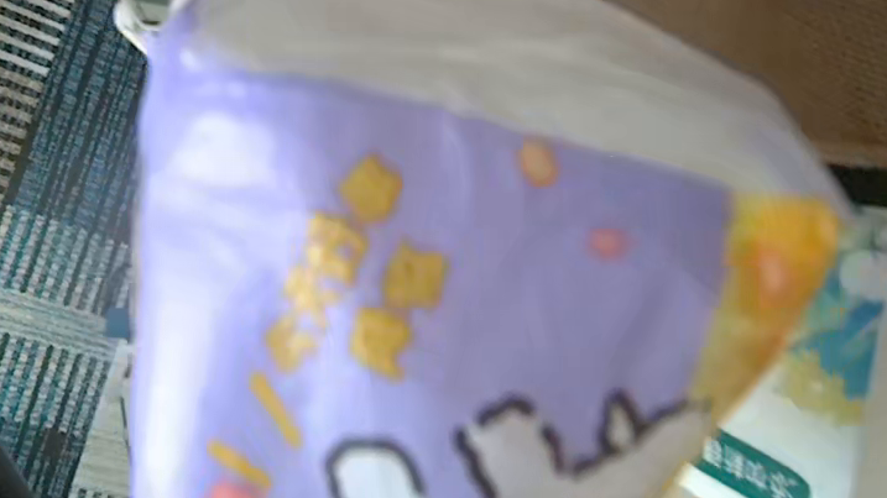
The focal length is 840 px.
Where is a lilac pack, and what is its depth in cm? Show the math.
Location: (484, 224)
Opposite edges: (133, 402), (715, 418)
Size in the image = √((715 − 133)² + (418 − 402)²) = 582 px
Physical size ≈ 4.4 cm
Depth = focal length × physical size / size in the image = 840 × 4.4 / 582 = 6.4 cm
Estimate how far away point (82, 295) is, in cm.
80.6
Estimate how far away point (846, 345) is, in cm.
21.5
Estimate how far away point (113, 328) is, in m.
0.81
